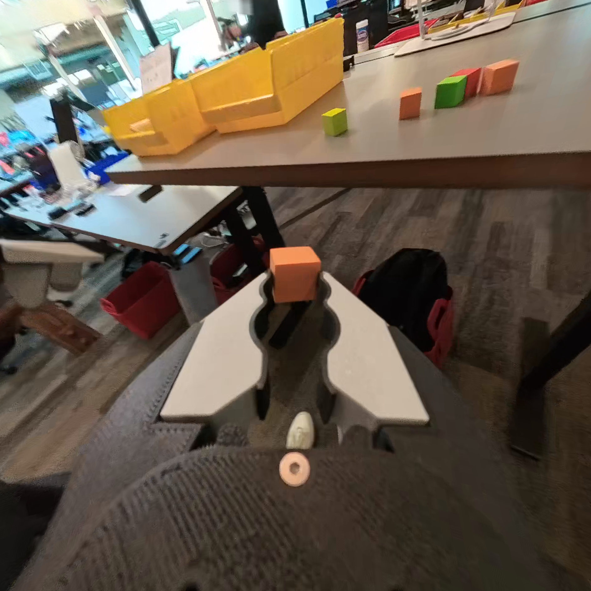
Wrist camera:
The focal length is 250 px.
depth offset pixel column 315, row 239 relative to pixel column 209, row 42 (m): -2.79
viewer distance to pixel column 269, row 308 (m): 1.52
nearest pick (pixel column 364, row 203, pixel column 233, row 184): pixel column 233, row 184
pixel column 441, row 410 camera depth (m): 0.06
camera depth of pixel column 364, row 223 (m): 1.87
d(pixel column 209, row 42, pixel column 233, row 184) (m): 6.39
